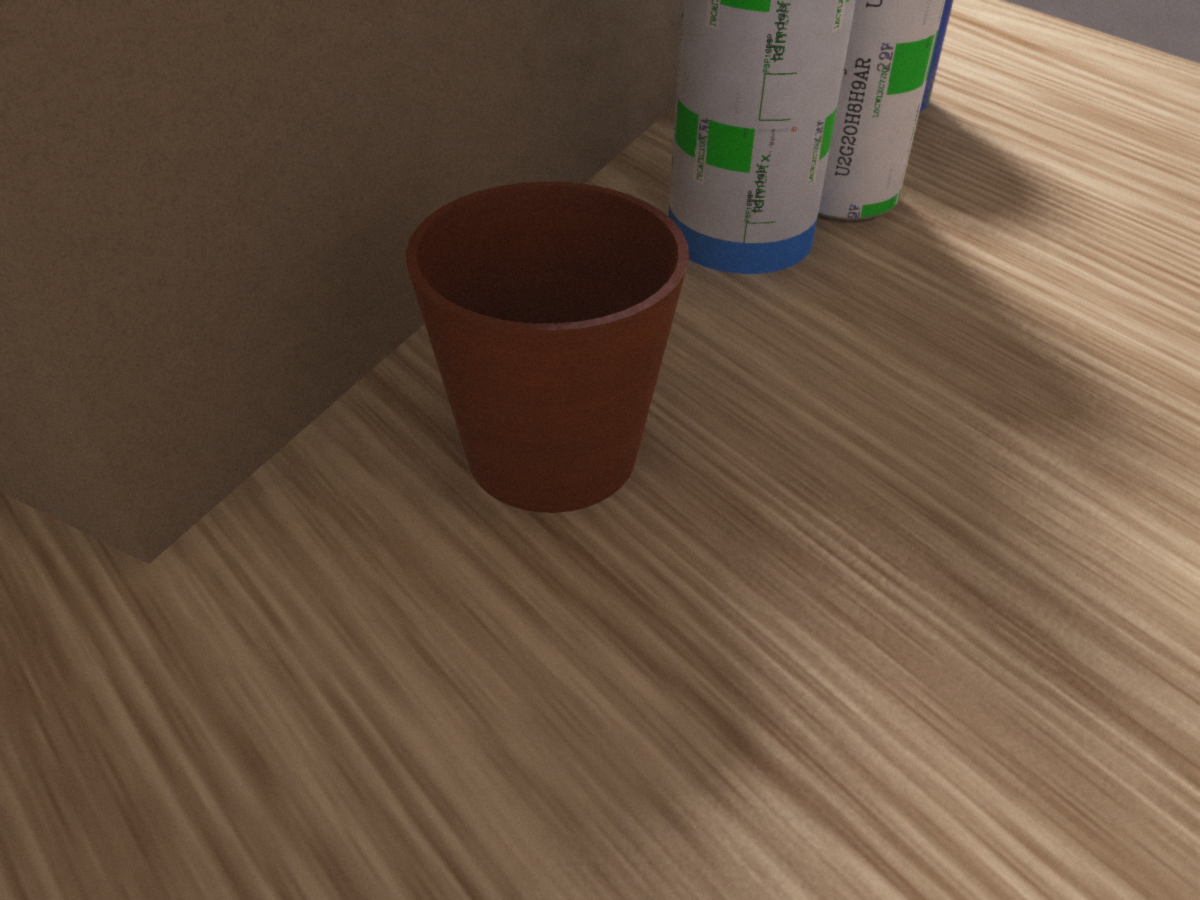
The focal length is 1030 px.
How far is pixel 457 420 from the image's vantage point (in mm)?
319

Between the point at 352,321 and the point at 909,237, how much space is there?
251 millimetres

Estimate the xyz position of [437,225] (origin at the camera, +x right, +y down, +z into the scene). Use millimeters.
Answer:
(-49, -67, 309)

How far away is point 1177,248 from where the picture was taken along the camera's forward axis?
45.7 cm

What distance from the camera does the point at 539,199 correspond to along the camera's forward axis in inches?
12.85

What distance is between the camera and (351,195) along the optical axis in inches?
13.34

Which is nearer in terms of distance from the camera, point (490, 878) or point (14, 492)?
point (490, 878)

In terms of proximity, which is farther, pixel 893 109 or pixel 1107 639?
pixel 893 109

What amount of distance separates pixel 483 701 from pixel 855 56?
0.299m

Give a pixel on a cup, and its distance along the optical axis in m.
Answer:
[543,380], 0.281 m

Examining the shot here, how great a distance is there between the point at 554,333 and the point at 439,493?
90mm

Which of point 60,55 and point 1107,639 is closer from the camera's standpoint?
point 60,55

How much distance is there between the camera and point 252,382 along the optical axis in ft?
1.067

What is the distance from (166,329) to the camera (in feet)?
0.937

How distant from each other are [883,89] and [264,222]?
259mm

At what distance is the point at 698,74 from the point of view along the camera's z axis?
0.392 metres

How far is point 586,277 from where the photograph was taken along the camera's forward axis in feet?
1.113

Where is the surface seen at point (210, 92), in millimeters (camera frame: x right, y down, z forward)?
(-103, -95, 272)
